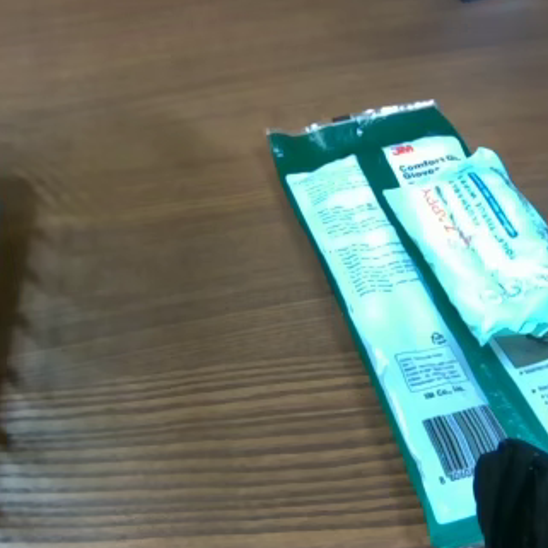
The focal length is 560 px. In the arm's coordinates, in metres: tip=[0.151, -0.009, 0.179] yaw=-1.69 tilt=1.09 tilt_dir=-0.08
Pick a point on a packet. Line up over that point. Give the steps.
Packet: pixel (516, 280)
Spot straight below the gripper: below the image
Error right in the image: about 0.144 m
Error up in the image: about 0.142 m
Image right, in the arm's axes = (cos(yaw), sin(yaw)) = (cos(-1.69), sin(-1.69)) = (-0.119, -0.993)
Image up, in the arm's axes = (-sin(yaw), cos(yaw)) = (0.993, -0.119)
Move = error right * image right + error up * image up = 0.144 * (-0.119, -0.993) + 0.142 * (0.993, -0.119) = (0.124, -0.160) m
Goal = tip + move = (0.151, -0.009) + (0.124, -0.160) = (0.275, -0.169) m
Length of the move = sqrt(0.124^2 + (-0.160)^2) = 0.202 m
Lined up before the move (within 0.02 m)? 0.202 >= 0.02, so no
